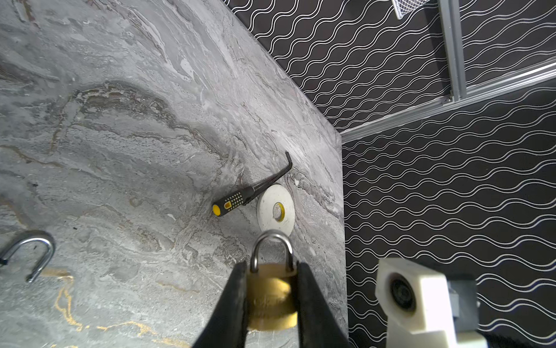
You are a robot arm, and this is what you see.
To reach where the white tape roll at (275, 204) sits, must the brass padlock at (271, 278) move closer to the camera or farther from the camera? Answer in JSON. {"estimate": "farther"}
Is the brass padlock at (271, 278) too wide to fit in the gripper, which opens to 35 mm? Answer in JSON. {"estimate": false}
